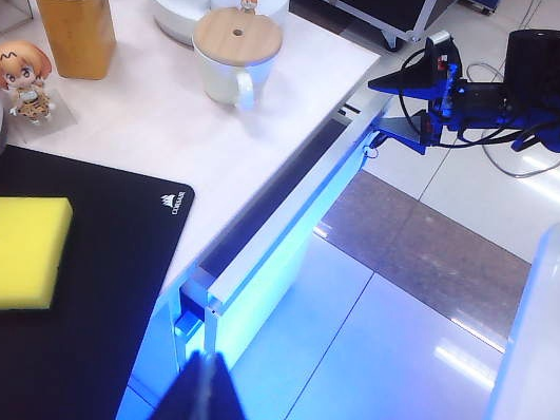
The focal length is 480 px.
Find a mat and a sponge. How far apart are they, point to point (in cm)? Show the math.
Mat: at (66, 337), depth ≈ 40.3 cm
Sponge: at (16, 251), depth ≈ 41.1 cm
Offset in the image plane ≈ 8.4 cm
Depth offset = 41.1 - 40.3 = 0.8 cm
Straight-line distance = sqrt(offset in the image plane^2 + depth offset^2) = sqrt(8.4^2 + 0.8^2) = 8.4 cm
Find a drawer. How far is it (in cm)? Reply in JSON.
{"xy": [271, 251], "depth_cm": 49.9}
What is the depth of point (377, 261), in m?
1.32
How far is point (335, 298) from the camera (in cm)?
124.4
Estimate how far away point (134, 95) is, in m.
0.59
